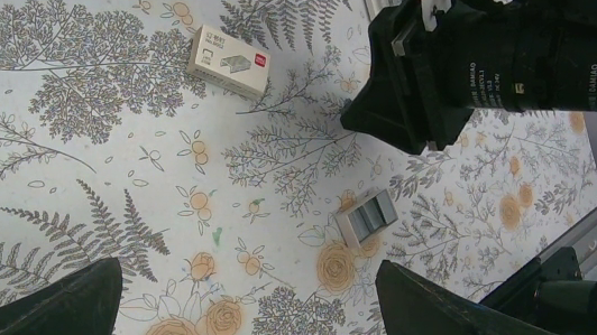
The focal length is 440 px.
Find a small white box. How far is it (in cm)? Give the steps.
Location: (223, 62)
Endpoints: (192, 47), (267, 78)
Size in pixels = √((267 - 192)² + (78 - 47)²) = 81 px
Physical size ≈ 5.6 cm
Distance = focal length · physical size / size in pixels = 440 · 5.6 / 81 = 30.4 cm
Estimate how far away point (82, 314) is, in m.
0.12
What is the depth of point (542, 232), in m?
0.52
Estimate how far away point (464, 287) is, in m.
0.44
